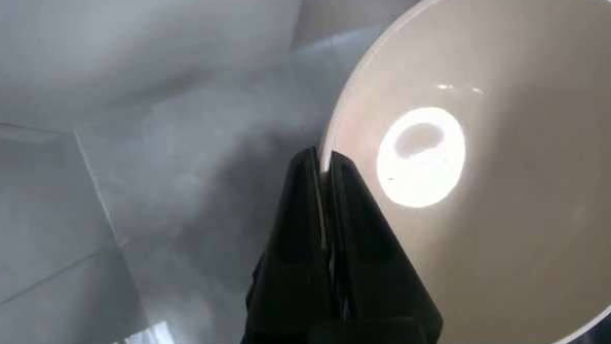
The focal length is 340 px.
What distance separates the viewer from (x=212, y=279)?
2.262 feet

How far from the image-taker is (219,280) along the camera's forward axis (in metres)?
0.69

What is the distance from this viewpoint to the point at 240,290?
2.299ft

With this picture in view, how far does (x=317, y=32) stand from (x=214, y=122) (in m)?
0.27

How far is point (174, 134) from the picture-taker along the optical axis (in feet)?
2.17

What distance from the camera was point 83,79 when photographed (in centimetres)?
38.2

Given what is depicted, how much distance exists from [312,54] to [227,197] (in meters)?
0.35

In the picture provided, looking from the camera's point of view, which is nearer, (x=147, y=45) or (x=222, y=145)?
(x=147, y=45)

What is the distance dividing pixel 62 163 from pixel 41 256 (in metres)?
0.18

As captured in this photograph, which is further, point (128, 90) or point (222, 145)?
point (222, 145)

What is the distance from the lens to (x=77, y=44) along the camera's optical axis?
30.8 cm

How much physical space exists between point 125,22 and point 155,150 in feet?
1.28

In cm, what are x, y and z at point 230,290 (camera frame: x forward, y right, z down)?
(69.6, -16.0, 25.1)

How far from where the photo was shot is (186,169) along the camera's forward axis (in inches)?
26.40

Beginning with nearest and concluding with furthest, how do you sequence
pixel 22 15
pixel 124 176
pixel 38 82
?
pixel 22 15 < pixel 38 82 < pixel 124 176

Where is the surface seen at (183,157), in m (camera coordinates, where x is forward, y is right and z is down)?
(0.669, -0.248, -0.029)

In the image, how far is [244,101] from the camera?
2.263 feet

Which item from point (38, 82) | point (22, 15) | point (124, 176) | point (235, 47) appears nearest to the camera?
point (22, 15)

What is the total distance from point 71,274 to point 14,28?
393 millimetres

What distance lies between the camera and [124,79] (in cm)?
43.1

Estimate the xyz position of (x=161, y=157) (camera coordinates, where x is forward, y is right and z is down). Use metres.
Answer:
(0.660, -0.289, -0.029)

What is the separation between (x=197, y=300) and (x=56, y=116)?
0.43m

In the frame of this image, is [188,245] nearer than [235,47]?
No
